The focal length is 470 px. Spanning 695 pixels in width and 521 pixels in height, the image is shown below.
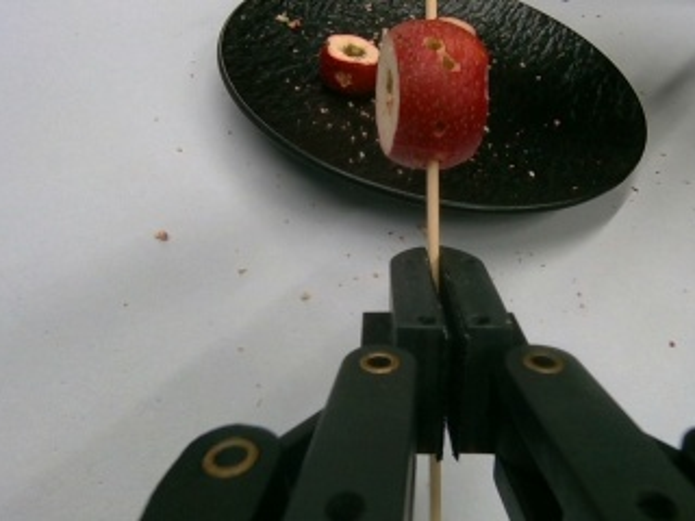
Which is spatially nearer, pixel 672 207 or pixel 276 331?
pixel 276 331

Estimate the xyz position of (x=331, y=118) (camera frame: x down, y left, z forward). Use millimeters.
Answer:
(-62, 7, 207)

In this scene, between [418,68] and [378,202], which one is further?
[378,202]

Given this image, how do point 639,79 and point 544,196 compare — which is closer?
point 544,196

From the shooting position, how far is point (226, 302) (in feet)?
0.520

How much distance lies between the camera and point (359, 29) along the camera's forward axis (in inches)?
10.32

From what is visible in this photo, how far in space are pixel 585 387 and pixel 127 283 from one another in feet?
0.471

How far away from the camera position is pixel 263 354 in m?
0.148

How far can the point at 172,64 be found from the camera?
242 millimetres

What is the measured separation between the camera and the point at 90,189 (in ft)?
0.604

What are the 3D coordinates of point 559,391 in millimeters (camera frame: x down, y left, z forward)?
(18, -29, 61)

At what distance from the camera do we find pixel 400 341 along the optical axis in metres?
0.078

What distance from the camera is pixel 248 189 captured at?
0.192m

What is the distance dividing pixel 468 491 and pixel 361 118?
15.7 centimetres

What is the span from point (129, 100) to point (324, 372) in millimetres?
158

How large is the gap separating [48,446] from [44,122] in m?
0.140

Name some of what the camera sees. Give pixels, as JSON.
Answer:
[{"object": "thin wooden stick", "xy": [433, 205]}]

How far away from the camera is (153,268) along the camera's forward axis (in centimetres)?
16.4
